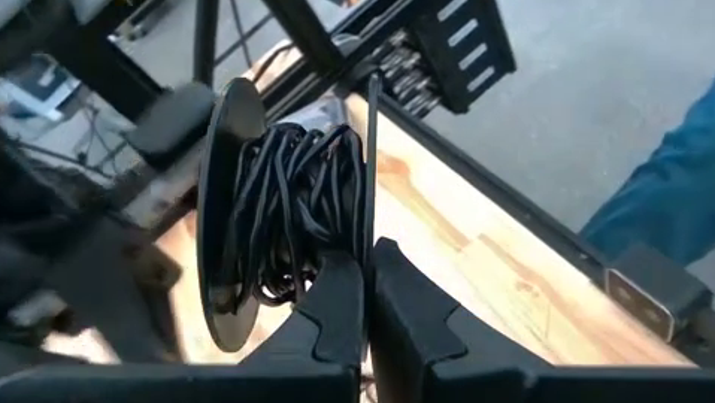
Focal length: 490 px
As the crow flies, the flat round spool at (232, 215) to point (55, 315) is nine centimetres.
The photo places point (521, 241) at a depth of thirty-nine centimetres.
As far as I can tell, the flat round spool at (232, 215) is twelve centimetres from the camera.
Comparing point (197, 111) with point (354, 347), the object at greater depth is point (197, 111).
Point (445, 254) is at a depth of forty-one centimetres.
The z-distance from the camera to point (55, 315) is sixteen centimetres.
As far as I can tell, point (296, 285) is twelve centimetres from the camera.
